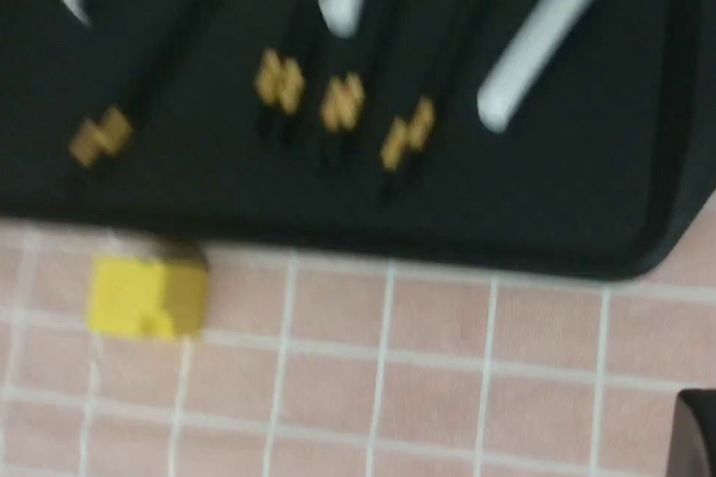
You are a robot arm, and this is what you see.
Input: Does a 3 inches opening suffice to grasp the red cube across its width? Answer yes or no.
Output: not visible
